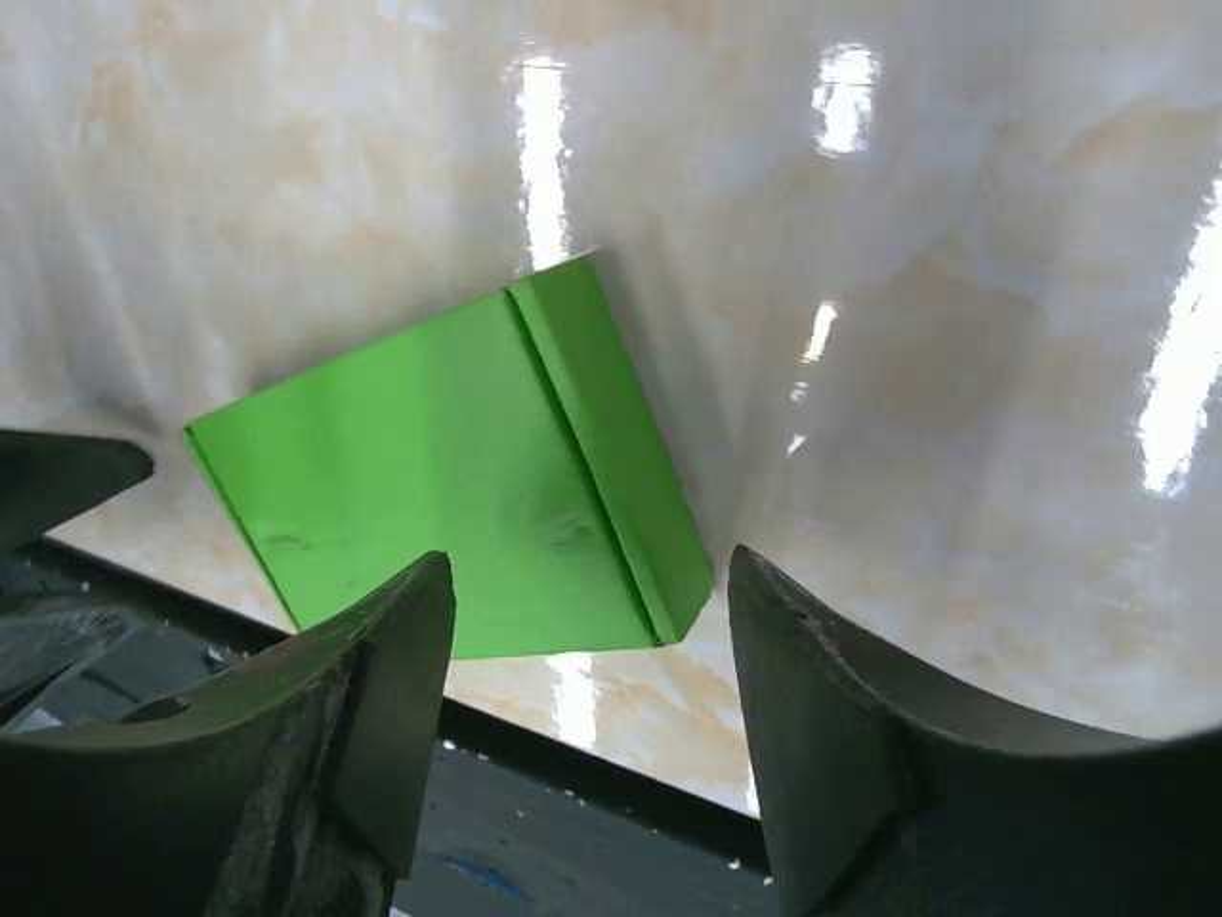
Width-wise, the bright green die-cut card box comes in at 80 millimeters.
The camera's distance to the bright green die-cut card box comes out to 155 millimeters.
